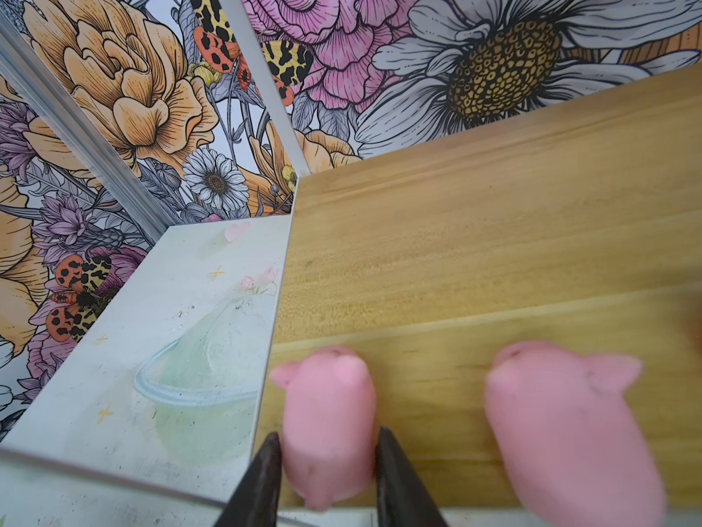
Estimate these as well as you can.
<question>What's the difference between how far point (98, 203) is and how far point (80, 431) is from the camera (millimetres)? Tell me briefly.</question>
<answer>Estimated 195 millimetres.</answer>
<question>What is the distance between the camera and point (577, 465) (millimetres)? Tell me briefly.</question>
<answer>Close to 66 millimetres.</answer>
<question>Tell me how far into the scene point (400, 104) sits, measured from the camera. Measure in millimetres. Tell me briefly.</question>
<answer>The camera is 378 millimetres from point (400, 104).</answer>
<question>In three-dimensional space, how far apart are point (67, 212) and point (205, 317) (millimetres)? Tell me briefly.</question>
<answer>That's roughly 329 millimetres.</answer>
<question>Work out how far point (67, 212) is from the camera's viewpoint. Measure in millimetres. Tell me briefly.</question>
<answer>471 millimetres or so.</answer>
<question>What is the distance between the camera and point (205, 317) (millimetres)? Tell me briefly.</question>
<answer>Its depth is about 392 millimetres.</answer>
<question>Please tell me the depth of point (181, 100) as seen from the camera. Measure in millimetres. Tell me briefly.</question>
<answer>I'd say 430 millimetres.</answer>
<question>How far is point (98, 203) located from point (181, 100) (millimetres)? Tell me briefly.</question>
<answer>Around 261 millimetres.</answer>
